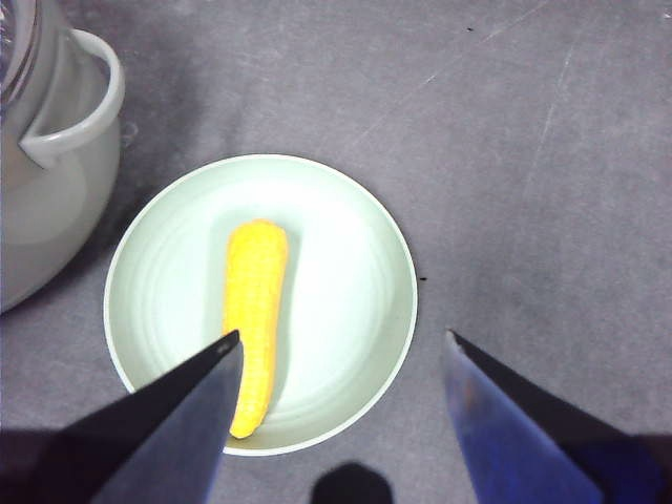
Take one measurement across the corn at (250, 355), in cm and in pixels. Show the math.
True size ~ 13.4 cm
Edge pixels: (245, 436), (259, 219)
Apparent size = sqrt((259 - 245)**2 + (436 - 219)**2) = 217 px
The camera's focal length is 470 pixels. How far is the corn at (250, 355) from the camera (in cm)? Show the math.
Distance from the camera = focal length * true size / apparent size = 470 * 13.4 / 217 = 29.0 cm
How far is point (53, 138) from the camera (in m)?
0.224
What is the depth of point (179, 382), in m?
0.097
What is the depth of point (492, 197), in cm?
38.0
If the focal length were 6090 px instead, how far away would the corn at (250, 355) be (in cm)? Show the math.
Distance from the camera = focal length * true size / apparent size = 6090 * 13.4 / 217 = 376.1 cm
